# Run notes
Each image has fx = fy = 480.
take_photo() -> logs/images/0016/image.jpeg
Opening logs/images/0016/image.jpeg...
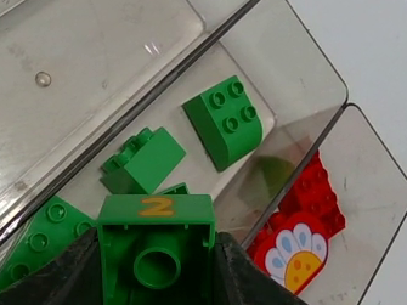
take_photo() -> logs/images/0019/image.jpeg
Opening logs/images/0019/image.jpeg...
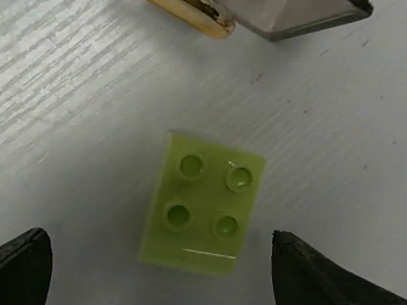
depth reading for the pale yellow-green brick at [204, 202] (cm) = 15
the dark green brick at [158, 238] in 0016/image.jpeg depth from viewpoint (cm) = 13
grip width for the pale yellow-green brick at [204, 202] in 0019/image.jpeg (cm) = 3
